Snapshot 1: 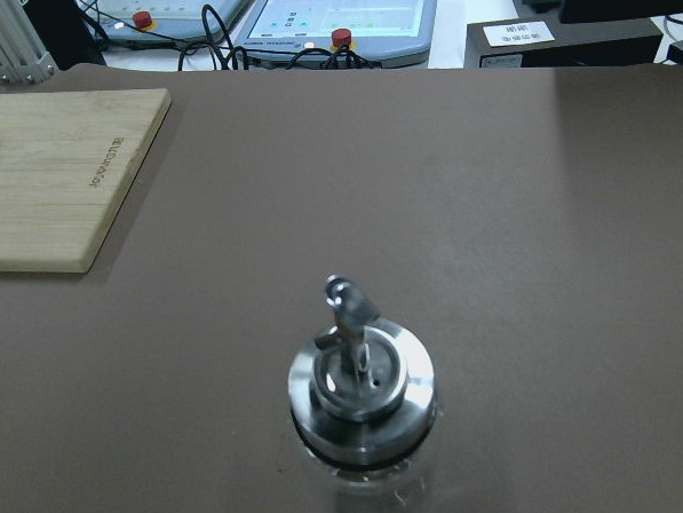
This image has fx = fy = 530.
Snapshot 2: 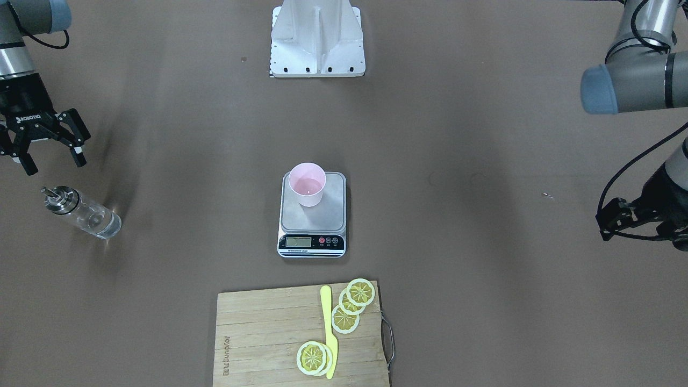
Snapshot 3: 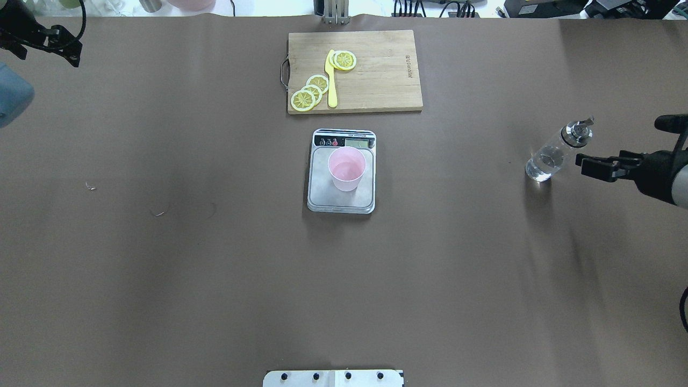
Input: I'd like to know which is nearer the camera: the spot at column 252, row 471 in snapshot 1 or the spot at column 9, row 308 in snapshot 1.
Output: The spot at column 252, row 471 in snapshot 1
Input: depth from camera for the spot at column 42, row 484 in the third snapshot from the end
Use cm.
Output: Approximately 33.7 centimetres
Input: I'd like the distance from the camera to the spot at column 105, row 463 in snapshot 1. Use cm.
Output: Approximately 34.1 centimetres
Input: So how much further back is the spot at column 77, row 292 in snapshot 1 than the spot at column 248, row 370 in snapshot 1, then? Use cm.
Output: Approximately 6.1 centimetres
